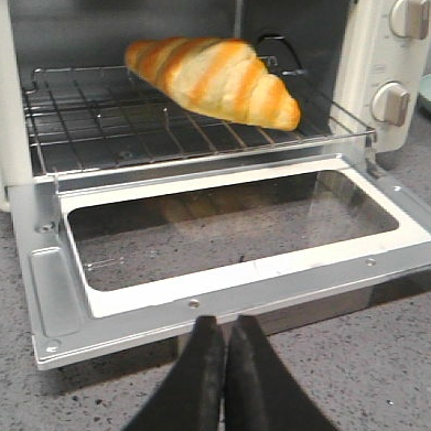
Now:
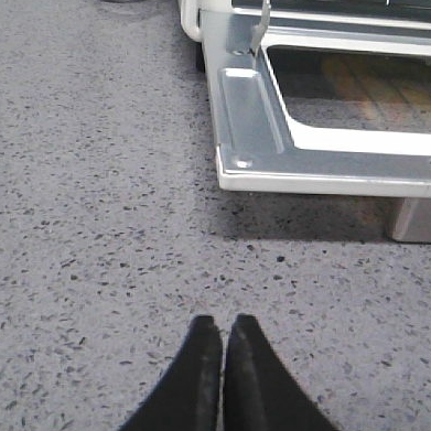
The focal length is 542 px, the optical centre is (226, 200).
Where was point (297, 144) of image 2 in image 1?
[94, 314]
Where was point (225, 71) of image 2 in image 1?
[33, 253]
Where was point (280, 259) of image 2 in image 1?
[98, 402]
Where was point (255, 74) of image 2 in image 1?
[58, 250]
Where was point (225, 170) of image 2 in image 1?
[39, 358]
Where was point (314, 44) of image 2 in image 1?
[106, 200]
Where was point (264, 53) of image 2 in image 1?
[65, 222]
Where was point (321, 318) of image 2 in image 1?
out of view
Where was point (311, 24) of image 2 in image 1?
[102, 180]
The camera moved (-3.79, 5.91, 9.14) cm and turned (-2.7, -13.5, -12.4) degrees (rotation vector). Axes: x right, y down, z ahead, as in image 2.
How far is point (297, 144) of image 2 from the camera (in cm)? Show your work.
In image 1: (94, 314)
Lens distortion: small
With the camera's turn undone = (94, 314) rotated by (2.7, 13.5, 12.4) degrees = (206, 268)
Parallax in y = 268 - 144 = 124 px
Pixels from centre = 268 - 200 = 68 px
Depth = (focal length × move down - pixels from centre × move ahead) / parallax = (542 × 5.91 - 68 × 9.14) / 124 = (3203.22 - 621.52) / 124 = 2581.7 / 124 = 20.8 cm
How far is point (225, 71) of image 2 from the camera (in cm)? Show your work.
In image 1: (33, 253)
Lens distortion: small
With the camera's turn undone = (33, 253) rotated by (2.7, 13.5, 12.4) degrees = (164, 198)
Parallax in y = 198 - 71 = 127 px
Pixels from centre = 198 - 200 = -2 px
Depth = (focal length × move down - pixels from centre × move ahead) / parallax = (542 × 5.91 - (-2) × 9.14) / 127 = (3203.22 - (-18.28)) / 127 = 3221.5 / 127 = 25.4 cm
